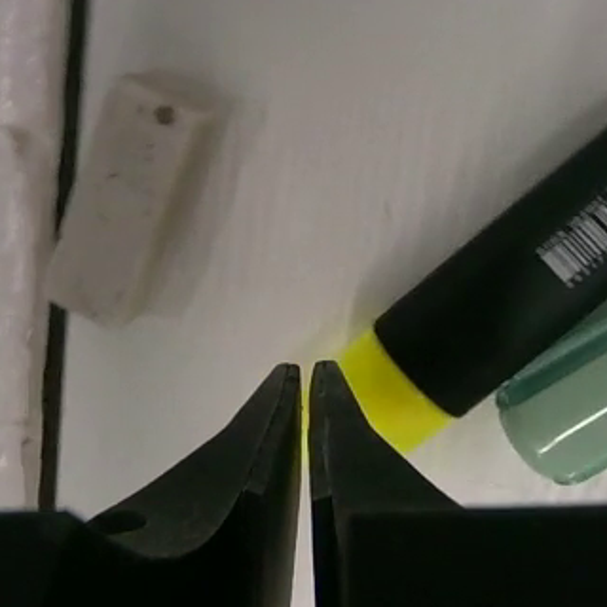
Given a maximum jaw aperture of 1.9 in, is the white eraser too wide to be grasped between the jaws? no
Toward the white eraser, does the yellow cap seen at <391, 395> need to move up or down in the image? up
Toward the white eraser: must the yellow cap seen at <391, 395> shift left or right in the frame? left
